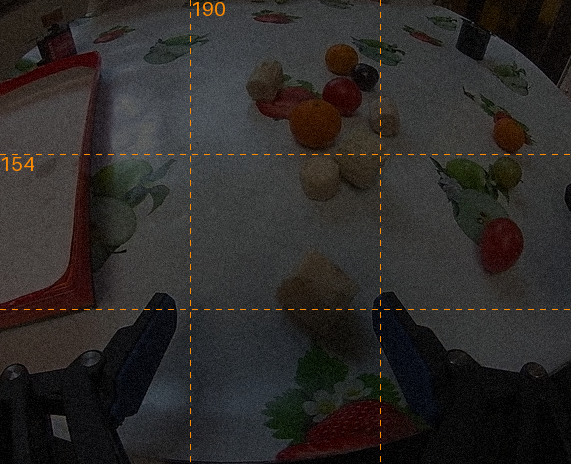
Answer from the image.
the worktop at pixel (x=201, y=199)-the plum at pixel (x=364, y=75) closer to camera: The worktop.
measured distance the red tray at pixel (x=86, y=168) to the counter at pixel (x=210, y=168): 8.5 cm.
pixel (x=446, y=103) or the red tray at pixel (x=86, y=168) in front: The red tray at pixel (x=86, y=168).
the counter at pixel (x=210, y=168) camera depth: 19.2 cm.
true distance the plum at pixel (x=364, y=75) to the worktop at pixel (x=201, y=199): 19.2 cm.
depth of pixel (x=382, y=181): 19.7 cm.
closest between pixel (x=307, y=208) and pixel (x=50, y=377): Pixel (x=50, y=377).
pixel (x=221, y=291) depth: 14.7 cm.
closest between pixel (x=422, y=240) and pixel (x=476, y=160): Pixel (x=422, y=240).
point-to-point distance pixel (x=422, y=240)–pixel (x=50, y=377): 19.3 cm.
